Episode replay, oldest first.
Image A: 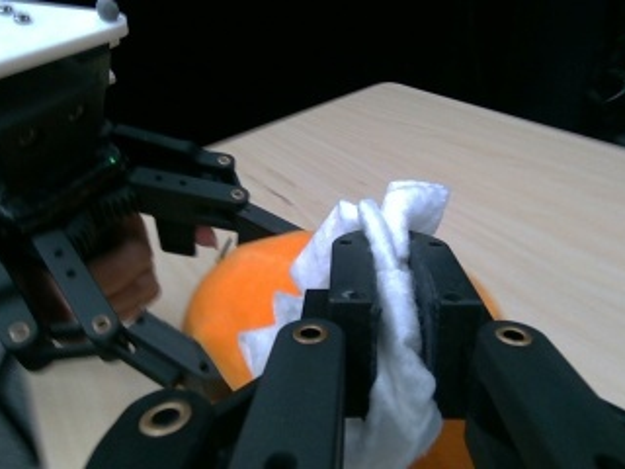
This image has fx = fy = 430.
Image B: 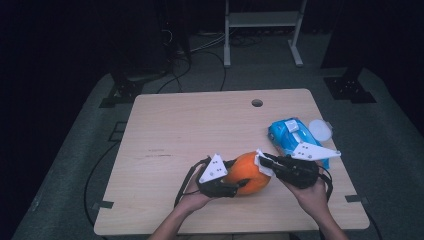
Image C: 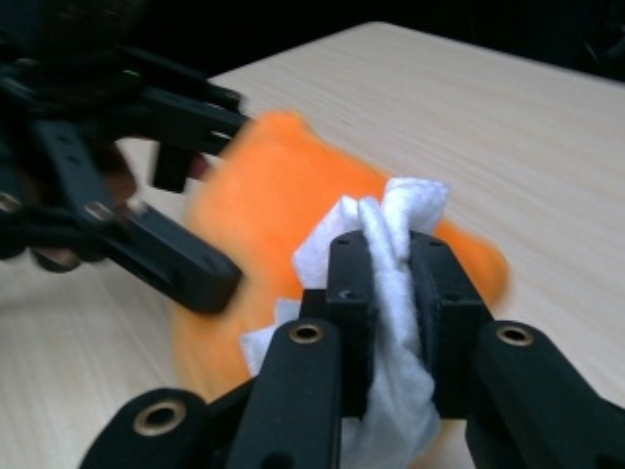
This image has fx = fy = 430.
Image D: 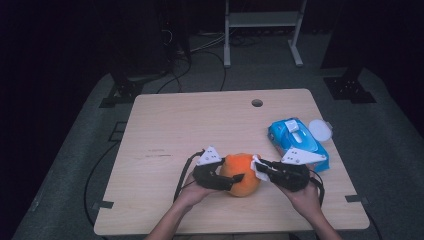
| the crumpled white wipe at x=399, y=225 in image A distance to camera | 111 millimeters. |
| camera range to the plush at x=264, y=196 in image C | 140 millimeters. |
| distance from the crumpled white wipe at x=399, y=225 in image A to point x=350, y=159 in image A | 416 millimeters. |
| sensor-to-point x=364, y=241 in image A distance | 98 millimeters. |
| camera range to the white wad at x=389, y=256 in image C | 96 millimeters. |
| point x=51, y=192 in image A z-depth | 161 millimeters. |
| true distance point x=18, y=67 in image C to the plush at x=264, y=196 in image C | 90 millimeters. |
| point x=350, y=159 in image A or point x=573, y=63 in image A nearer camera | Point x=350, y=159 in image A. |
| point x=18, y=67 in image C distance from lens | 145 millimeters. |
